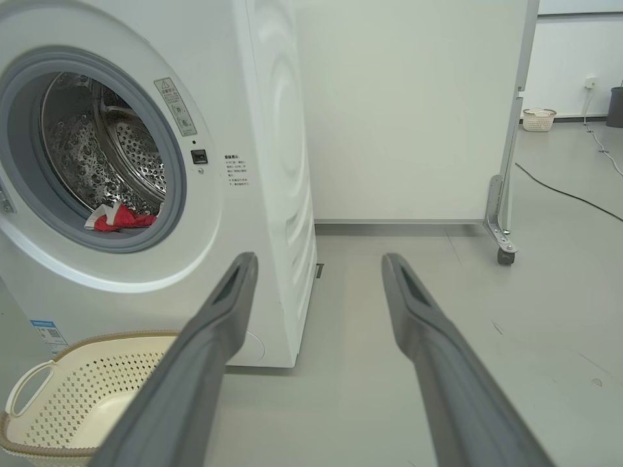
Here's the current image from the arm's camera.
[request] What is the depth value of the surface at (622,412)? No need to be exact.
[reply] 506 millimeters
[request] What is the depth value of the surface at (416,170)? No need to be exact.
[reply] 1001 millimeters
[request] What is the depth value of the surface at (11,252)? No need to be exact.
[reply] 574 millimeters
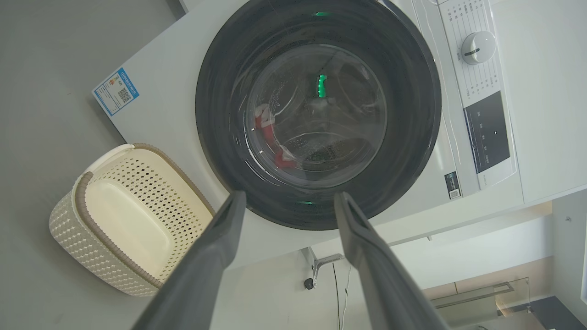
[request] What is the depth value of the surface at (84,305)? No need to be exact.
[reply] 375 millimeters
[request] What is the depth value of the surface at (327,311)? No need to be exact.
[reply] 1566 millimeters
[request] What is the depth value of the surface at (356,34)? No need to be exact.
[reply] 403 millimeters
